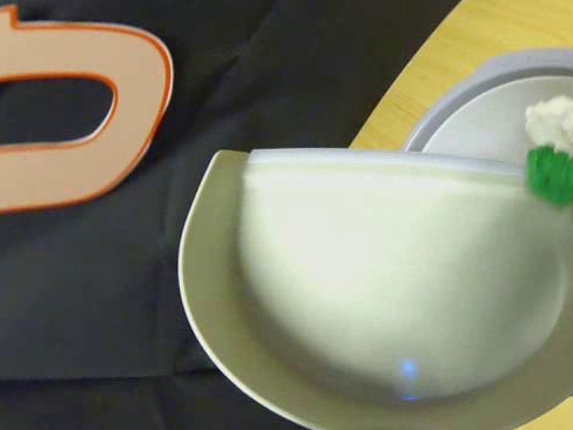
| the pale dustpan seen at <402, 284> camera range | 15.6 cm |
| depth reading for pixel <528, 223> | 14.6 cm |
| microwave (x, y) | not in the image |
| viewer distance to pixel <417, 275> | 15.5 cm |
